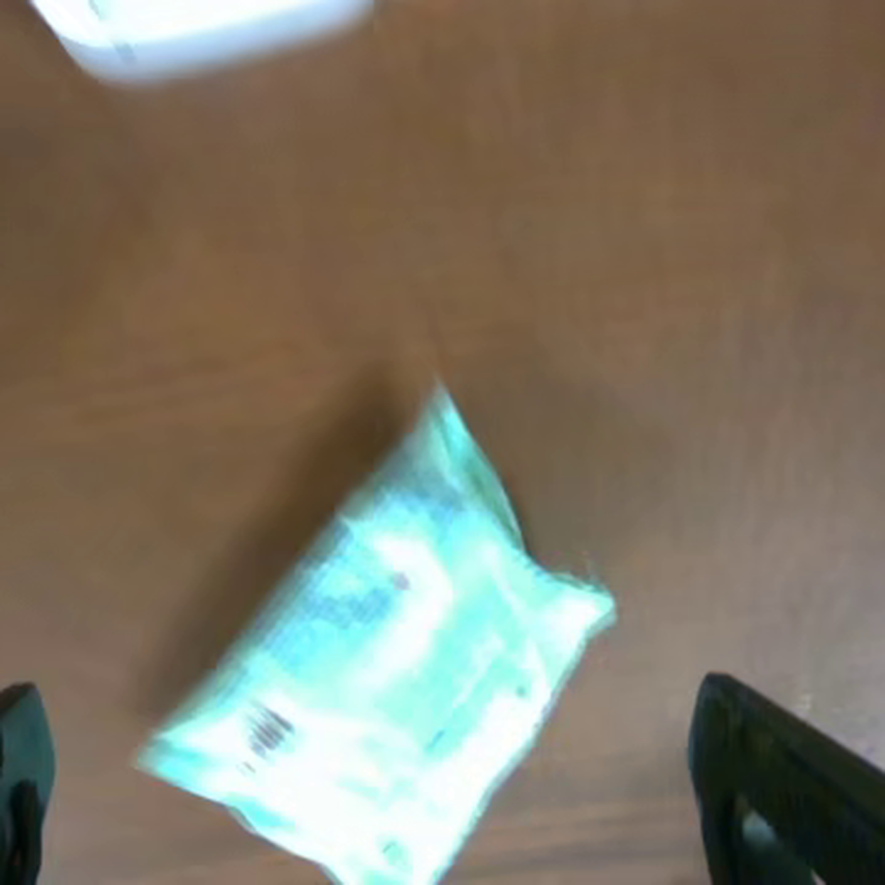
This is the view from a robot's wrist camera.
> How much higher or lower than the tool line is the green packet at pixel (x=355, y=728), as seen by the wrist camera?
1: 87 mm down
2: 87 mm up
1
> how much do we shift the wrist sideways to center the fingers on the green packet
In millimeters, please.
5 mm to the left
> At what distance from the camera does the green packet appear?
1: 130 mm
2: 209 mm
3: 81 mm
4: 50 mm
2
